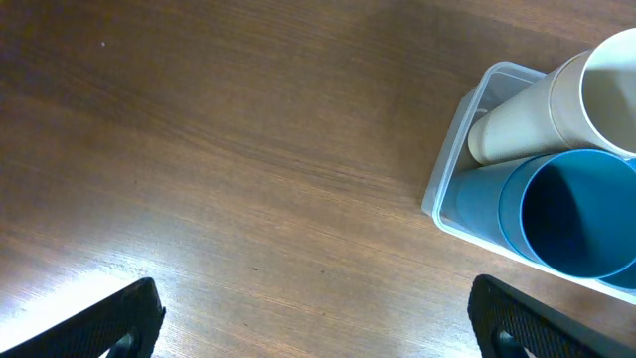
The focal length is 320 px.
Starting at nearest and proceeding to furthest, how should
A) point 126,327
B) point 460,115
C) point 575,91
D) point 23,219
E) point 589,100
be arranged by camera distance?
point 126,327 < point 575,91 < point 589,100 < point 460,115 < point 23,219

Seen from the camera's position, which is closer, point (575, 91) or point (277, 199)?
point (575, 91)

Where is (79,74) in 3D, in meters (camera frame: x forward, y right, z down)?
(0.460, -0.345, -0.152)

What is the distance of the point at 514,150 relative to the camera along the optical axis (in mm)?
305

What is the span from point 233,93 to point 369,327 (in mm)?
368

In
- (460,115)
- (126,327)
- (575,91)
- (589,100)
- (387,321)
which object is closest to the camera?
(126,327)

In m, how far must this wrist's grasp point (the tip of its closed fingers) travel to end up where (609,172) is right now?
0.250

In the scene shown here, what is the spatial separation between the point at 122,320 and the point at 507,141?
0.336 meters

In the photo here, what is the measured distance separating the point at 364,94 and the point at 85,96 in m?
0.397

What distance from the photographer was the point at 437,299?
0.426 m

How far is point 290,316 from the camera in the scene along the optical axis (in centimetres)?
43.8

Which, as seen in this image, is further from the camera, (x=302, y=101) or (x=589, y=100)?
(x=302, y=101)

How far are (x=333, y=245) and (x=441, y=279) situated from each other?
0.150m

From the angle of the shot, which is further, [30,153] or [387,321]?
[30,153]

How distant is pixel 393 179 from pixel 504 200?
0.192 m

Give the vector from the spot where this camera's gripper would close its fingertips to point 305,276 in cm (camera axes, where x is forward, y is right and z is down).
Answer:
(34.2, -1.7, 9.8)

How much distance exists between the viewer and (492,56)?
0.425 metres

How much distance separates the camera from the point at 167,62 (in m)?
0.452

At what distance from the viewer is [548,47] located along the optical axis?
16.54 inches

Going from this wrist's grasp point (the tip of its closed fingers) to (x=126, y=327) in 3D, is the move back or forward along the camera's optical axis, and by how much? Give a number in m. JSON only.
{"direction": "back", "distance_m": 0.017}

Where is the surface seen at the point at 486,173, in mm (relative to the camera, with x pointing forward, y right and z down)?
(309, 161, -6)

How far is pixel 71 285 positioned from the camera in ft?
1.503

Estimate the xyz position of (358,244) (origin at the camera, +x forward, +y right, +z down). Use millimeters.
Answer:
(433, 53, 86)

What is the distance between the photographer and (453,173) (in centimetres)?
41.5

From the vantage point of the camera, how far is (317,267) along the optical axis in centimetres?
43.6

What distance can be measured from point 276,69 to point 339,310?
33.9 cm

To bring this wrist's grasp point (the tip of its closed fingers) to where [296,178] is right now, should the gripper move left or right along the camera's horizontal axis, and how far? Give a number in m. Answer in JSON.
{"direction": "left", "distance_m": 0.029}
